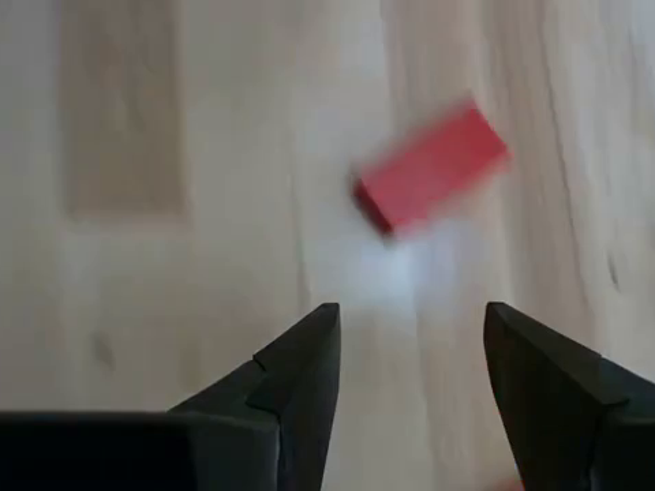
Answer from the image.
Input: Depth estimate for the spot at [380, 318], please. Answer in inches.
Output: 7.1 in
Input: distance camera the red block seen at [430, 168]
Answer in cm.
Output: 17.5 cm
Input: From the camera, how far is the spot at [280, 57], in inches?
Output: 7.6 in
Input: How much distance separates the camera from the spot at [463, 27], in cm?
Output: 20.0 cm
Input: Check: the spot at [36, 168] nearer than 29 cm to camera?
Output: yes
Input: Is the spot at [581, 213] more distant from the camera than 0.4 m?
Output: no
